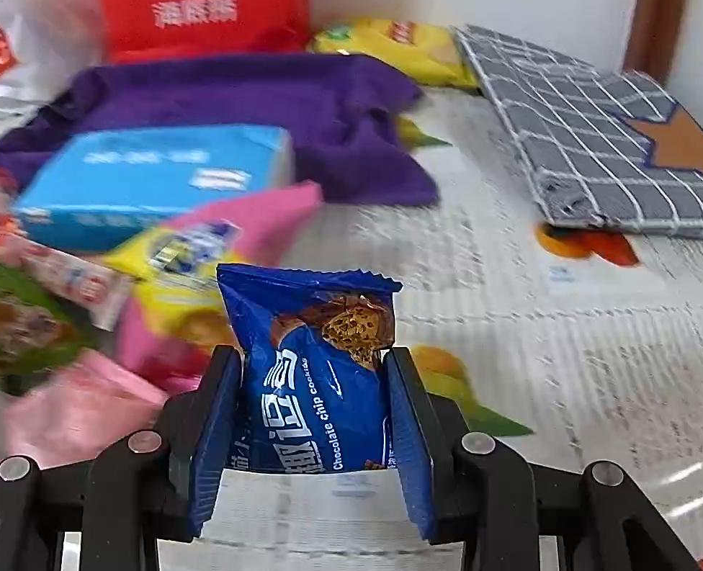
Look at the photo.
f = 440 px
### In this picture, how far from the camera is the brown star at (683,142)?
1: 33.7 centimetres
2: 50.1 centimetres
3: 111.0 centimetres
4: 74.6 centimetres
1

### Depth ordering question: the surface at (356,19) in front of the surface at (67,219) relative to the camera?
1: No
2: Yes
1

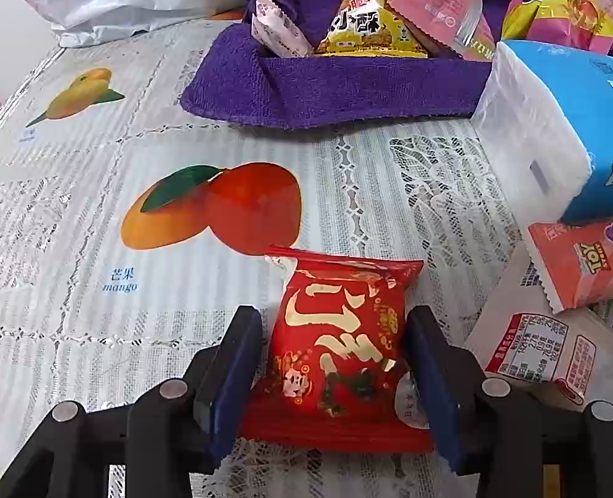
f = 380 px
### In this picture, how far from the camera is the towel at (341,89)?
1: 26.8 centimetres
2: 44.3 centimetres
3: 9.8 centimetres
4: 16.2 centimetres
4

### Depth ordering question: the surface at (445,192) in front of the surface at (64,308) relative to the camera?
1: Yes
2: No
2

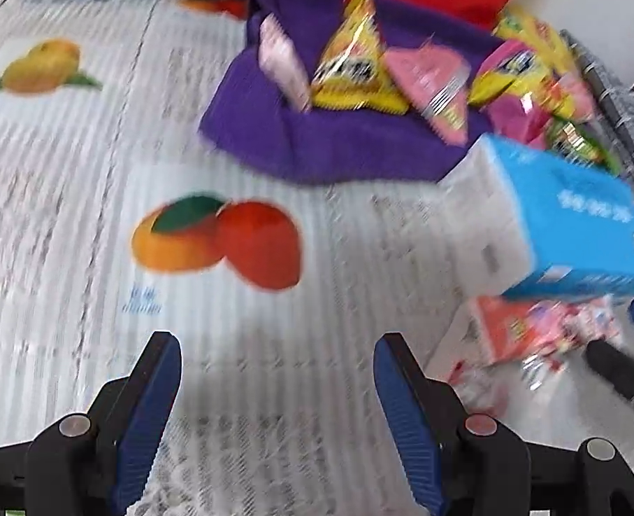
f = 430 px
### In this picture, how far from the camera is the pink Lotso snack packet at (537,331)?
1: 19.1 centimetres
2: 12.9 centimetres
1

